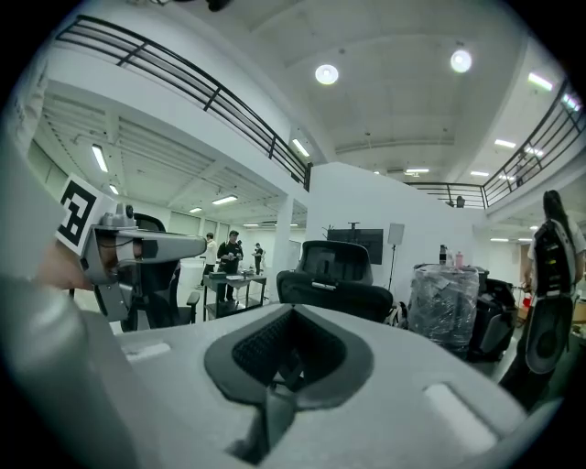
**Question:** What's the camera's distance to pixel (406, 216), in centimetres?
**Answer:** ~235.6 cm.

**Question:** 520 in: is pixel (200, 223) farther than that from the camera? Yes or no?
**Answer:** No.

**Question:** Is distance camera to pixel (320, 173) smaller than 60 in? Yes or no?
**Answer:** No.

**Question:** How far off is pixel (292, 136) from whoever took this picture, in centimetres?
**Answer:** ~490.9 cm.

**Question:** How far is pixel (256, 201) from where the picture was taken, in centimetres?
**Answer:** ~400.3 cm.

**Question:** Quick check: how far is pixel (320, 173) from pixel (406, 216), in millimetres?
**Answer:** ~2395 mm.

